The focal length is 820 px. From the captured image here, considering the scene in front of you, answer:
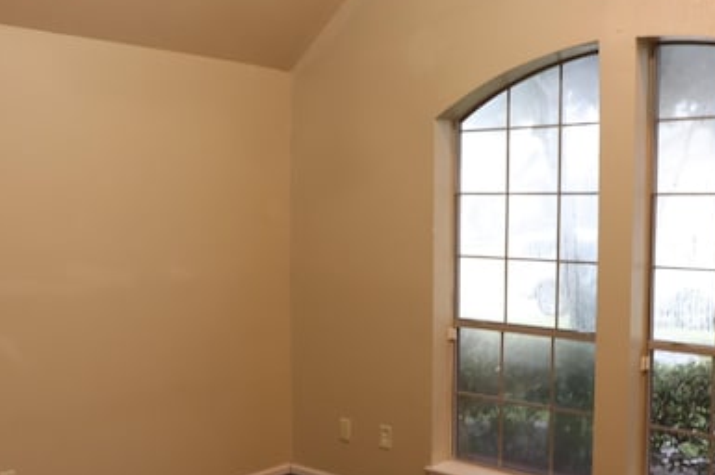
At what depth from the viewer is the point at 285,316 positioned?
4677 millimetres

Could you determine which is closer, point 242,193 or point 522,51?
point 522,51

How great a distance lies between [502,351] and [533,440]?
0.44 meters

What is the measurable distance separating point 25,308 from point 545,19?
8.48 feet

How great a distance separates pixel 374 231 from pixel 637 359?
4.73 feet

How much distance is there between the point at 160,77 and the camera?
3979mm

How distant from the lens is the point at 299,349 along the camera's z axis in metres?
4.66

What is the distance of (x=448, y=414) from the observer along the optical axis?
13.6 feet

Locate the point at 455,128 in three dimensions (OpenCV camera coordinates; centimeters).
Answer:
(48, -54, 412)

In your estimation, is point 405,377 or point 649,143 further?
point 405,377

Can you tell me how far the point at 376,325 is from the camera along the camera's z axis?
14.1 ft

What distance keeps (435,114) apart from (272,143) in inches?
40.6

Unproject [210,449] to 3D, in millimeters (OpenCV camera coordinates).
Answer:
(-780, 1128, 4266)

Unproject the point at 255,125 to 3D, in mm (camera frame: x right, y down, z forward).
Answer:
(-565, -618, 4473)

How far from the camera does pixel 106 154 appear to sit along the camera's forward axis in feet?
12.3

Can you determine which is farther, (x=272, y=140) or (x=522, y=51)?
(x=272, y=140)

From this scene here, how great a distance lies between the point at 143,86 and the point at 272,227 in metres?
1.11

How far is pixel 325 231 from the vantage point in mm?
4498

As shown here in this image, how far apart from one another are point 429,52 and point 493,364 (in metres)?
1.55

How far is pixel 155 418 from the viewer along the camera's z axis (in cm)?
400

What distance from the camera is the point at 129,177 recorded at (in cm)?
385
